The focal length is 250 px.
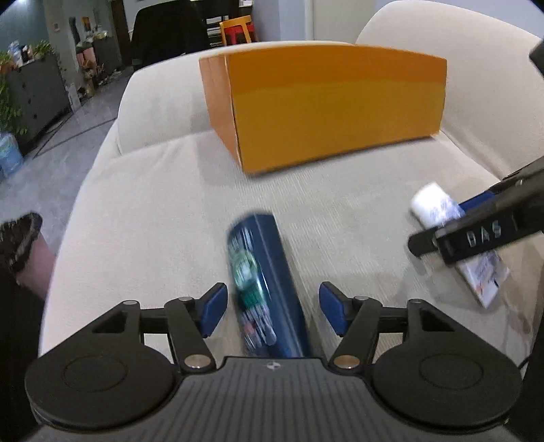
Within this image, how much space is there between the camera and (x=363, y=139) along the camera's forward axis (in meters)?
0.23

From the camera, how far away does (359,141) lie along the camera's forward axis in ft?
0.75

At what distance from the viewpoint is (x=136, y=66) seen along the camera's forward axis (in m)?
1.50

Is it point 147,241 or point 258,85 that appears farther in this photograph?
point 147,241

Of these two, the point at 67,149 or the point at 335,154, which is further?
the point at 67,149

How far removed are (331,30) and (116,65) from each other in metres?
4.24

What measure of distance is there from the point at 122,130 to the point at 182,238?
0.996ft

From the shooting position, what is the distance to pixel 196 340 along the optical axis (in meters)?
0.07

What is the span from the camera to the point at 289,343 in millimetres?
103

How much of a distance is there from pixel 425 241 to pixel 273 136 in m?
0.14

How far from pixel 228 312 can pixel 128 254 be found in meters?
0.10

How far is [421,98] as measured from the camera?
0.718 feet

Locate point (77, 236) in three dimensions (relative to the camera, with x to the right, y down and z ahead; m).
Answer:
(-0.196, 0.008, 0.198)

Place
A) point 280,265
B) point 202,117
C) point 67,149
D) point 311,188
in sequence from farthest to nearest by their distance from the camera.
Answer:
point 67,149, point 202,117, point 311,188, point 280,265

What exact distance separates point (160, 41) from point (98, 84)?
2821mm

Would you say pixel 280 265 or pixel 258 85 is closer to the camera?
pixel 280 265

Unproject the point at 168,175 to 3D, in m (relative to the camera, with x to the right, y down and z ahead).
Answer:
(-0.108, -0.054, 0.239)

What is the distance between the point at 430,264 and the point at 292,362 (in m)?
0.14

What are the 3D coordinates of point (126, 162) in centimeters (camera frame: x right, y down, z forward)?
(-19.0, -8.6, 28.0)

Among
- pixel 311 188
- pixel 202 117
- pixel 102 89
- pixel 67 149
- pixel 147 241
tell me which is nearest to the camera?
pixel 147 241

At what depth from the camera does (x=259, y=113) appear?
17.5 cm

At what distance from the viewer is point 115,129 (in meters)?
0.36

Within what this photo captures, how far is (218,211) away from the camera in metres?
0.20
